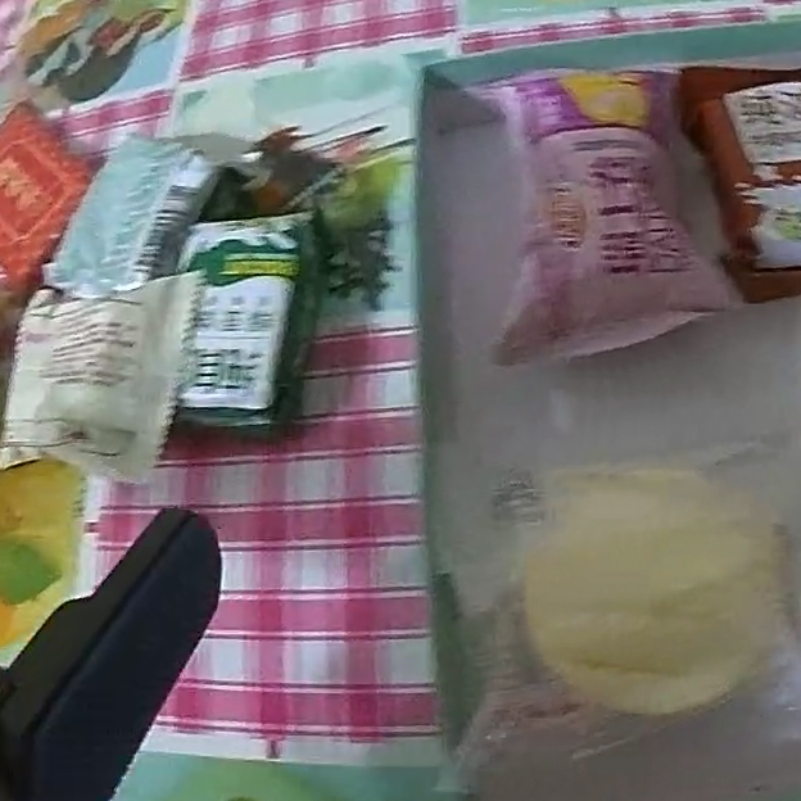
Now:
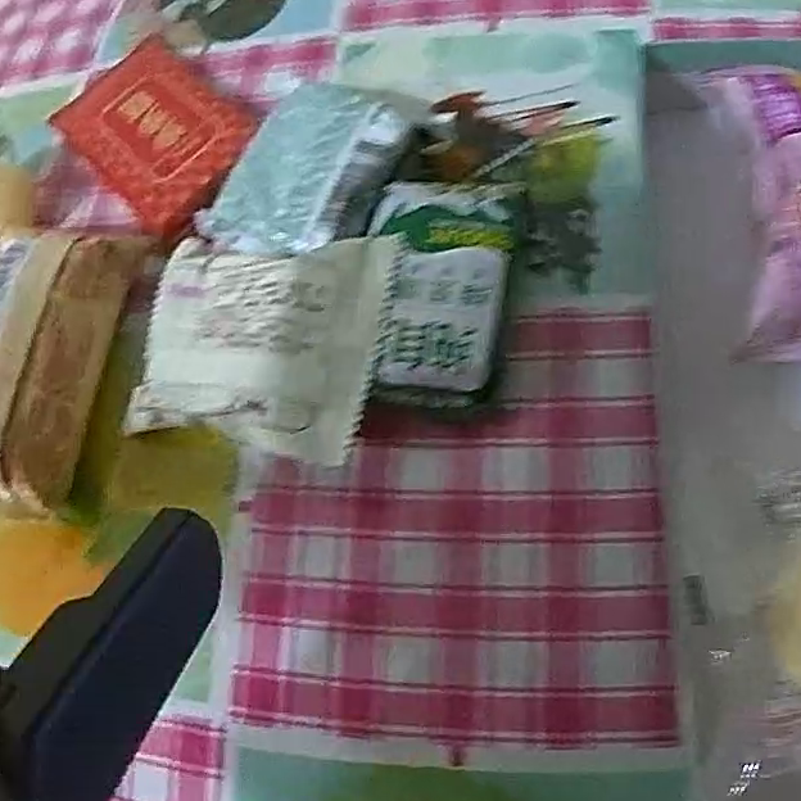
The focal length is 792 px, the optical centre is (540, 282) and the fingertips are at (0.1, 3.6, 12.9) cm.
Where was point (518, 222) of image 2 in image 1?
[306, 249]
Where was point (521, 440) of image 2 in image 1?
[320, 453]
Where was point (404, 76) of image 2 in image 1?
[231, 118]
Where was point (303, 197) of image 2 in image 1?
[125, 243]
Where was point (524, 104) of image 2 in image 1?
[335, 134]
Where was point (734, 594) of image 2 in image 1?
[481, 591]
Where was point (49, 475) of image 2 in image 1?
out of view
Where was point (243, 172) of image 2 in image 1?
[78, 225]
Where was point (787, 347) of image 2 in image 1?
[551, 346]
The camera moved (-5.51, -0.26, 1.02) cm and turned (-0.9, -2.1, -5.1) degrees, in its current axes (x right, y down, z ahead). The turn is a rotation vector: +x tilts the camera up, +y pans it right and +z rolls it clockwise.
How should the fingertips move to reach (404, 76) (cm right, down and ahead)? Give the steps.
Same point in image 1: (231, 118)
Lens distortion: too large to triangulate
Depth by eye ≈ 28.8 cm
Right of the camera ≈ -5.1 cm
Down from the camera ≈ -7.8 cm
From the fingertips = (right, down, depth) - fingertips = (-5.1, -7.8, 28.8) - (0.1, 3.6, 12.9) = (-5.2, -11.4, 15.9) cm
Between the fingers? no
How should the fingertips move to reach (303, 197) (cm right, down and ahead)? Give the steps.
Same point in image 1: (125, 243)
Lens distortion: too large to triangulate
Depth by eye ≈ 23.0 cm
Right of the camera ≈ -7.1 cm
Down from the camera ≈ -2.6 cm
From the fingertips = (right, down, depth) - fingertips = (-7.1, -2.6, 23.0) - (0.1, 3.6, 12.9) = (-7.2, -6.2, 10.1) cm
Between the fingers? no
